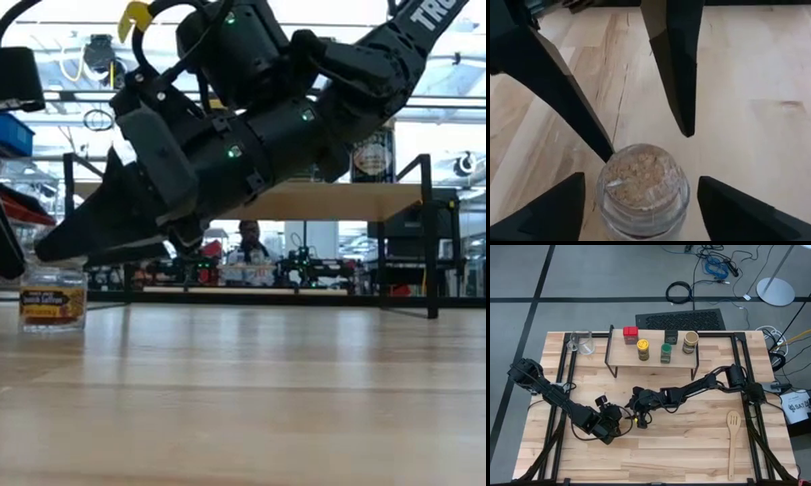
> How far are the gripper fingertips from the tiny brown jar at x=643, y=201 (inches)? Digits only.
0.5
